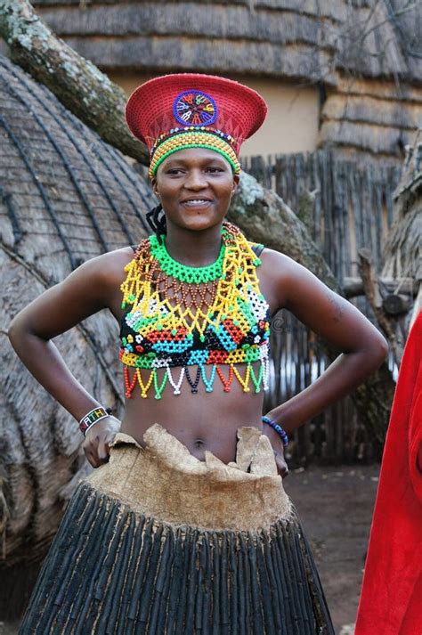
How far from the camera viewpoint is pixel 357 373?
2354 millimetres

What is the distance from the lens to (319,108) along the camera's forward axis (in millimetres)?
8500

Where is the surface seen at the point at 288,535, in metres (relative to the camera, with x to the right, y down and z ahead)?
(0.20, 0.55, 2.12)

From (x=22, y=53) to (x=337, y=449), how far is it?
463 centimetres

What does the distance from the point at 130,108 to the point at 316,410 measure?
0.99 meters

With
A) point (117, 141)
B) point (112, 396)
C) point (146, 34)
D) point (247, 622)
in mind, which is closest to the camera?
point (247, 622)

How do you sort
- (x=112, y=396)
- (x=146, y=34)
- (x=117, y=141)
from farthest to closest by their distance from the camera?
(x=146, y=34) → (x=117, y=141) → (x=112, y=396)

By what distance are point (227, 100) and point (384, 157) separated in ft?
22.7

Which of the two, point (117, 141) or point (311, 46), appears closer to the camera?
point (117, 141)

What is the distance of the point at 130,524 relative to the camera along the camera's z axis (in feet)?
6.70

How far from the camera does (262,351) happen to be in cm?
225

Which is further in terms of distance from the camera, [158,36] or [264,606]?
[158,36]

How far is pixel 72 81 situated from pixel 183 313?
2347mm

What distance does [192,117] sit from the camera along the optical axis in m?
2.18

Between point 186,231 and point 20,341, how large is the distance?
583mm

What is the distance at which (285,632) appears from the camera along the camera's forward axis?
2.01 meters

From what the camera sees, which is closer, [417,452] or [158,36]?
[417,452]

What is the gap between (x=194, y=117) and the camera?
85.7 inches

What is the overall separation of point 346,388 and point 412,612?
24.4 inches

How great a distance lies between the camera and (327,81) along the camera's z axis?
822 centimetres

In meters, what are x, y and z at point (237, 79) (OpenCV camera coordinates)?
(0.26, -2.36, 8.30)

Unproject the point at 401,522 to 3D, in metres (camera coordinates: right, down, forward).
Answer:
(0.51, 0.55, 2.26)

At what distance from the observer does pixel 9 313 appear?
313cm
